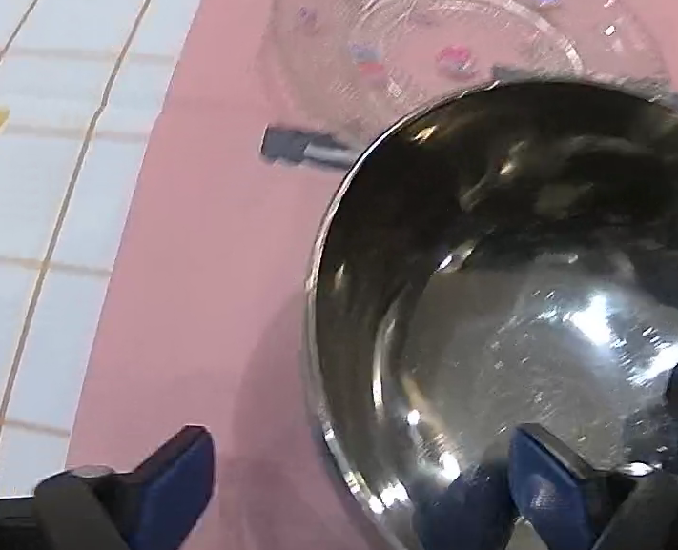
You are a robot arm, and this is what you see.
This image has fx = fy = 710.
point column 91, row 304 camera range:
21.1 cm
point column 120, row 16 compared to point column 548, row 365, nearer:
Point column 548, row 365
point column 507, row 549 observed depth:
16.4 cm
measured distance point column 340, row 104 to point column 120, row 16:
10.5 cm
